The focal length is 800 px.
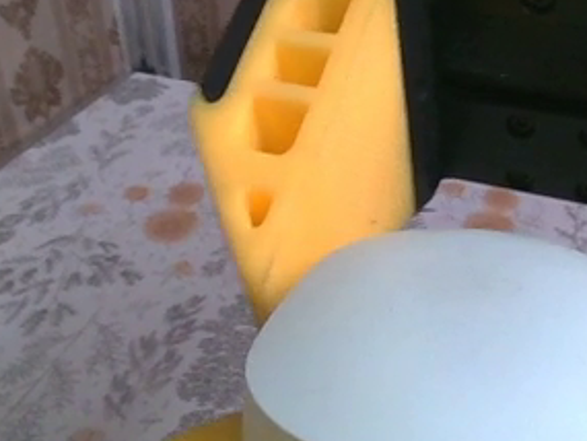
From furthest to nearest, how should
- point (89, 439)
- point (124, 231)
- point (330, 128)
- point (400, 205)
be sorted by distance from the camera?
point (124, 231), point (89, 439), point (400, 205), point (330, 128)

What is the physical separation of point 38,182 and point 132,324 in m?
0.200

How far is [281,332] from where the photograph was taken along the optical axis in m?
0.083

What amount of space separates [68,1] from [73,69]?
6.5cm

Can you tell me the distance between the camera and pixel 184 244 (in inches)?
23.78

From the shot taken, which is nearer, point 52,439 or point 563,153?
point 563,153

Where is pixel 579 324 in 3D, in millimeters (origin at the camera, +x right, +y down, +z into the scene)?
(30, 11, 81)

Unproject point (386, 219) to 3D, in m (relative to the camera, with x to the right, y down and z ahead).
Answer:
(0.017, 0.000, 0.149)

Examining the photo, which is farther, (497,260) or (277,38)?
(277,38)

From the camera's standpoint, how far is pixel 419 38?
0.148 meters

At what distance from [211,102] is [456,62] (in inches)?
2.34

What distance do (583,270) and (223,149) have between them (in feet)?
0.194

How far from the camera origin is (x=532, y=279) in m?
0.088

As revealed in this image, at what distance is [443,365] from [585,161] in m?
0.103

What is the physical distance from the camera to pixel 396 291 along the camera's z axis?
87 mm

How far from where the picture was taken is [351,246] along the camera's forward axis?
9.9 cm

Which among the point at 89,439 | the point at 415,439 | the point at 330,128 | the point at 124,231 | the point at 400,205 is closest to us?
the point at 415,439

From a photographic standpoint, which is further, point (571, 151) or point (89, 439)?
point (89, 439)

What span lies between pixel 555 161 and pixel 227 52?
0.246ft

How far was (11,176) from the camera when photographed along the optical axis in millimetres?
690

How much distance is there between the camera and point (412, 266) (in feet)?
0.300

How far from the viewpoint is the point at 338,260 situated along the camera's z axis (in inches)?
3.77

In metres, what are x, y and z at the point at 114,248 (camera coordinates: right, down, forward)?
(-0.125, 0.019, 0.605)
